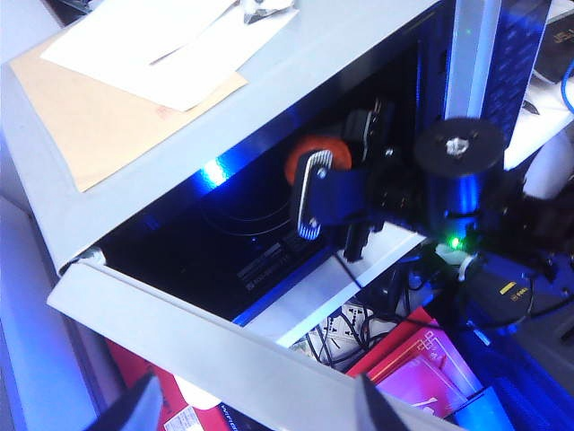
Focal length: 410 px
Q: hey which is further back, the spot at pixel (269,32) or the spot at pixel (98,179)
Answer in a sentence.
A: My answer is the spot at pixel (269,32).
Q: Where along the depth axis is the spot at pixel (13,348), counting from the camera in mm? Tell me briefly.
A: About 504 mm from the camera.
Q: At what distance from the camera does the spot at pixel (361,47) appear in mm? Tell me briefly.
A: Close to 301 mm.
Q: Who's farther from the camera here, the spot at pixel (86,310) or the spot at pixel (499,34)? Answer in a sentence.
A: It would be the spot at pixel (499,34).
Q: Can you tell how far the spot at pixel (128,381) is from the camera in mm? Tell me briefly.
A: Somewhere near 672 mm.
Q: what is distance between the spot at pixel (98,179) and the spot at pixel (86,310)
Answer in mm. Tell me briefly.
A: 99 mm
